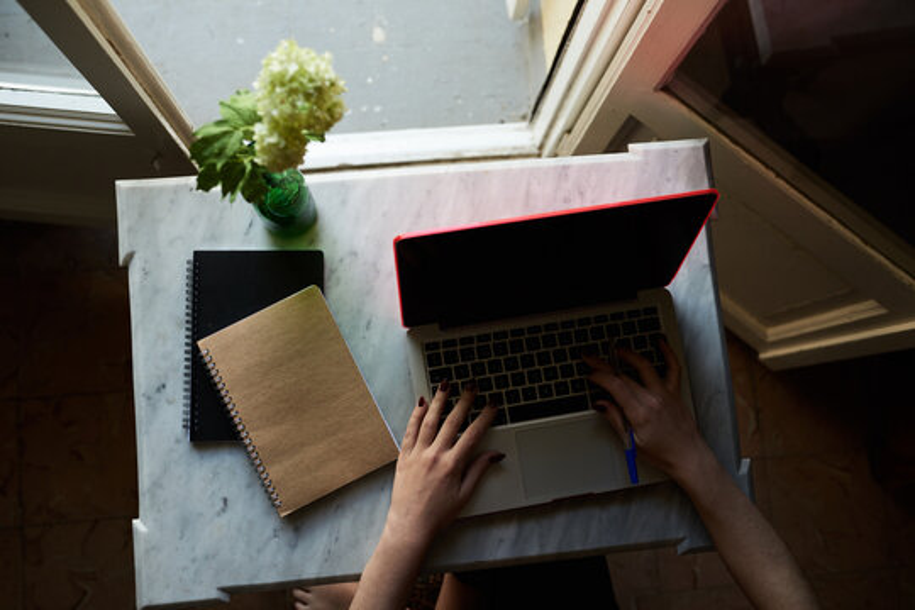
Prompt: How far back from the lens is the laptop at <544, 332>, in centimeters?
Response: approximately 93.0 centimeters

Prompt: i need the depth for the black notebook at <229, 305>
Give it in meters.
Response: approximately 0.935 meters

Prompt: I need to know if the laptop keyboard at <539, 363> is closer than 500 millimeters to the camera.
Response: no

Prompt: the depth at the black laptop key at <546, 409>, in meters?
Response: approximately 0.929 meters

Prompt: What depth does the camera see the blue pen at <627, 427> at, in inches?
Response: approximately 36.2 inches

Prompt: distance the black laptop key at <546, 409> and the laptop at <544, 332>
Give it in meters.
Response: approximately 0.084 meters

